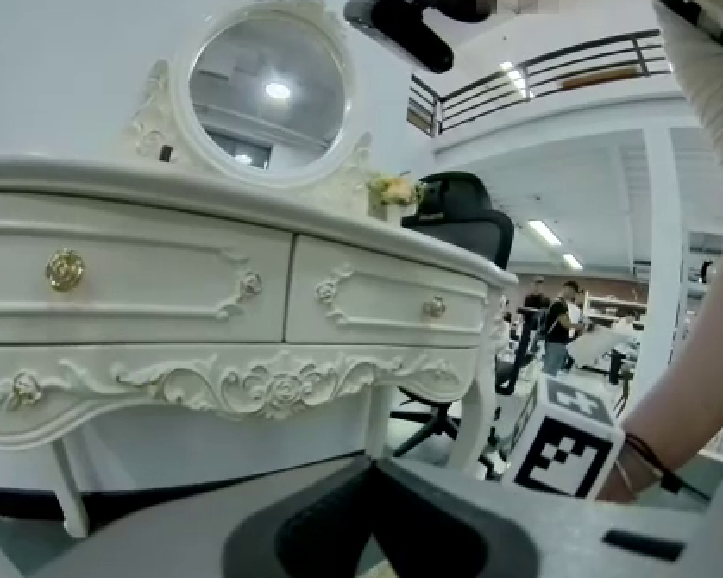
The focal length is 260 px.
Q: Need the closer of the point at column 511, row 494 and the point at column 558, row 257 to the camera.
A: point at column 511, row 494
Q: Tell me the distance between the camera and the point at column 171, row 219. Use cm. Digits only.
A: 20.3
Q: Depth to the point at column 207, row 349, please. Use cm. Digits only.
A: 22.7
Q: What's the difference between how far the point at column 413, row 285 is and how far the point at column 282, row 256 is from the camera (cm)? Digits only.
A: 8.5
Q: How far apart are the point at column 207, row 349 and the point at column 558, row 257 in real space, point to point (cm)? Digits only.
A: 638.1
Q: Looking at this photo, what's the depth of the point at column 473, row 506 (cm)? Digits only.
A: 5.6
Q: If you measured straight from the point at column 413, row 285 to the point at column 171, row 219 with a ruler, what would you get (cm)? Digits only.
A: 28.7
